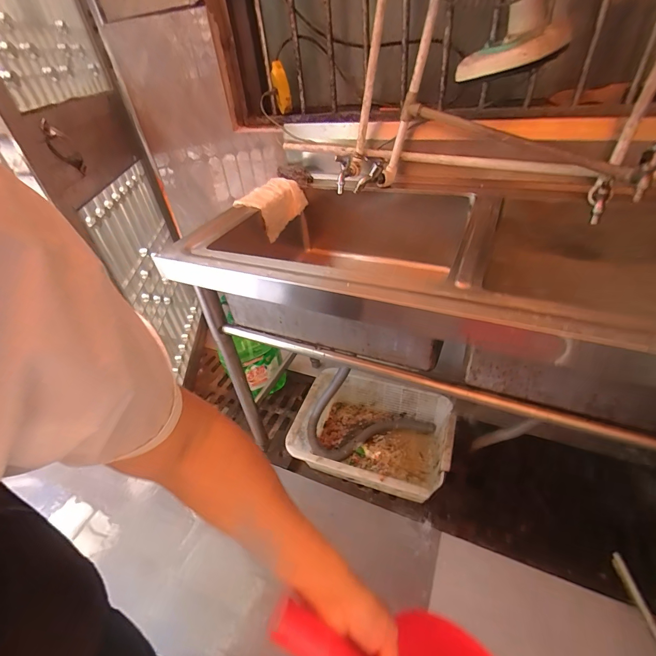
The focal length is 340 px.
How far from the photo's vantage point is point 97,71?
1.111 metres

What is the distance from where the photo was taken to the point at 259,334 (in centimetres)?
82.6

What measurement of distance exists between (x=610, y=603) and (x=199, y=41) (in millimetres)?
1904

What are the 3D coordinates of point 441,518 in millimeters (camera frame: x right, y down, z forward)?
(334, 560, 1005)

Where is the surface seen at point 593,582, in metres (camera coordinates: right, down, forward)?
(0.680, 0.652, 0.874)

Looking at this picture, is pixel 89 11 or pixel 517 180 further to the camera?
pixel 89 11

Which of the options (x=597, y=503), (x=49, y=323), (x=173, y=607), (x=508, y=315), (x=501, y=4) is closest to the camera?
(x=49, y=323)

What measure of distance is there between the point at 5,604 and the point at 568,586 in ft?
3.778

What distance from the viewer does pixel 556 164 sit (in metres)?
0.764

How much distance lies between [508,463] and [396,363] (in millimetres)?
711

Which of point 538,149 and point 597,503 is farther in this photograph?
point 597,503

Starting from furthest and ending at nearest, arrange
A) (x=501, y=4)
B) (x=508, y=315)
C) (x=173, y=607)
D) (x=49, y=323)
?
(x=173, y=607), (x=501, y=4), (x=508, y=315), (x=49, y=323)

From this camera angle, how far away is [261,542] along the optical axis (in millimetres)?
336

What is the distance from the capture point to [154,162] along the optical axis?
4.486 ft

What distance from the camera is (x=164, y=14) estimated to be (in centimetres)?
103.7

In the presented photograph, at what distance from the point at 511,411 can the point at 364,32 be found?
991 millimetres

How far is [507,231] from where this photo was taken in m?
0.836

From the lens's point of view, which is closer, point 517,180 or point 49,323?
point 49,323

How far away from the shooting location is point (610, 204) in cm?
73.0

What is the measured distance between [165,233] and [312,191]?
31.43 inches

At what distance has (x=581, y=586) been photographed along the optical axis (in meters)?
0.871

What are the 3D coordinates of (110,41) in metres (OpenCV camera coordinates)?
(-0.724, -0.957, 1.139)

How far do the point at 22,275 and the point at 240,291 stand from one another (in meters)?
0.511
